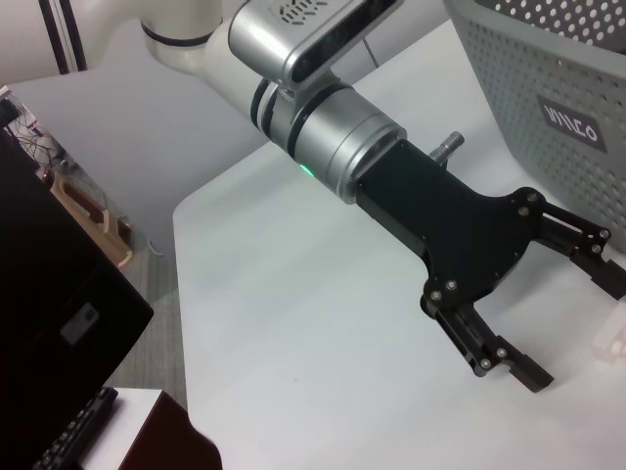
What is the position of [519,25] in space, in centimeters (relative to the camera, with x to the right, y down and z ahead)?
(10.2, -10.9, 30.6)

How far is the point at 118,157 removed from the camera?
788 millimetres

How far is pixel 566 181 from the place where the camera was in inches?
14.64

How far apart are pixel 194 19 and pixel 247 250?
0.860 feet

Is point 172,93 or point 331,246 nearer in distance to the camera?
point 331,246

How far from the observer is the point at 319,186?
622mm

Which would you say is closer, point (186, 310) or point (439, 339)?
point (439, 339)

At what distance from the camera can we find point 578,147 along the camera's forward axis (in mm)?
324

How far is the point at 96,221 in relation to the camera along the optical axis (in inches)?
103.22

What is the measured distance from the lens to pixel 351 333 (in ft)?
1.452

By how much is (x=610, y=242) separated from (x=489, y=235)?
0.102 meters

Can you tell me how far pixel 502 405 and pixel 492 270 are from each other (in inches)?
3.28

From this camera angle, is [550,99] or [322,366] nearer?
[550,99]

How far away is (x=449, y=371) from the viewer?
0.373m

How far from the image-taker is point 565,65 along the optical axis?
0.280 meters

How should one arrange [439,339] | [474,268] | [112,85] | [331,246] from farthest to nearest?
[112,85] > [331,246] > [439,339] > [474,268]

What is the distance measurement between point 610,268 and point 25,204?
2.001 ft

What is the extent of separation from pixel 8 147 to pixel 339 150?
18.87 inches

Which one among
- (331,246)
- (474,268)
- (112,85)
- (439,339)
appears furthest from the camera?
(112,85)

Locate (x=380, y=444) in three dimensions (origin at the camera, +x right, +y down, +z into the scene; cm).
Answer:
(3.7, 12.5, 36.4)

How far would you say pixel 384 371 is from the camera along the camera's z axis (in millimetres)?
401

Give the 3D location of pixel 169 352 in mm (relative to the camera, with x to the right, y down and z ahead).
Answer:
(-487, 373, 1940)

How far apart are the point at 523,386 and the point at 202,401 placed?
0.258 meters
